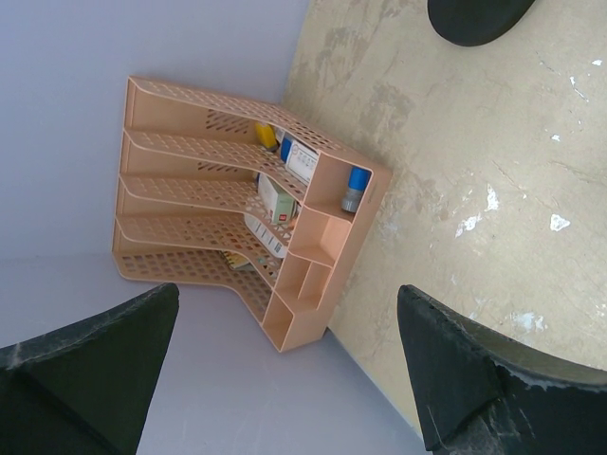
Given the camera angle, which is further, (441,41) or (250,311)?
(250,311)

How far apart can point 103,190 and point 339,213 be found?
0.408 metres

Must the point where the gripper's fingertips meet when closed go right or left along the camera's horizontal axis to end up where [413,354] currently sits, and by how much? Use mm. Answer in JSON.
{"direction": "right", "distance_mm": 44}

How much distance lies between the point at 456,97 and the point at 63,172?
0.589 m

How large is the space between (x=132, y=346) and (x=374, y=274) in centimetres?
47.6

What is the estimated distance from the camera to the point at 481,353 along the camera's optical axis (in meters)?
0.081

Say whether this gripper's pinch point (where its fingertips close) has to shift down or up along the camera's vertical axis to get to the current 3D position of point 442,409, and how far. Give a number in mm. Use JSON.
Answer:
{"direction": "down", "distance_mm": 24}

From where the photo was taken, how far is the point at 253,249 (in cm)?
71.0

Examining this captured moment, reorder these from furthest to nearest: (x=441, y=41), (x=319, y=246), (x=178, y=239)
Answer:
1. (x=178, y=239)
2. (x=319, y=246)
3. (x=441, y=41)

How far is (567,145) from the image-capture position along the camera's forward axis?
1.183ft

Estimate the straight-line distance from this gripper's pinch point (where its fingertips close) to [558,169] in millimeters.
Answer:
352

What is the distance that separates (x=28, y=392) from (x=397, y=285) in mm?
495

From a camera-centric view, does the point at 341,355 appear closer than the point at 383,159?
No

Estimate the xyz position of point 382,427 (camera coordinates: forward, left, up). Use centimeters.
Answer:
(55.3, -11.2, -29.8)

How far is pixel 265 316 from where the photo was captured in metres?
0.632

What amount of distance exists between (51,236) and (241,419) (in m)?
0.441

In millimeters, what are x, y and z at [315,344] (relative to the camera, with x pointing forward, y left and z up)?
(661, -13, -204)

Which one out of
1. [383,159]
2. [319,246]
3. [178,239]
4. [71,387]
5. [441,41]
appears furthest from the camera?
[178,239]

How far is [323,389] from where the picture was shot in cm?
58.5

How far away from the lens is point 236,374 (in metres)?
0.556

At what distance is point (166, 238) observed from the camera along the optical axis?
0.650 m

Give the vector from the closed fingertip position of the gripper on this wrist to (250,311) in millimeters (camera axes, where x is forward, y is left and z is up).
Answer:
(521, 96, -121)

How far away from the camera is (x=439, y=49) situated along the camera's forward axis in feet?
1.501

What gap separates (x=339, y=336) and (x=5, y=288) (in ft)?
1.716

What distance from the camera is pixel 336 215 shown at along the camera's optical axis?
0.537 meters

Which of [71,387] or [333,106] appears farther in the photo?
[333,106]

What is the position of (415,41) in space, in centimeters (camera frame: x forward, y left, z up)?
(48.3, -14.2, 25.0)
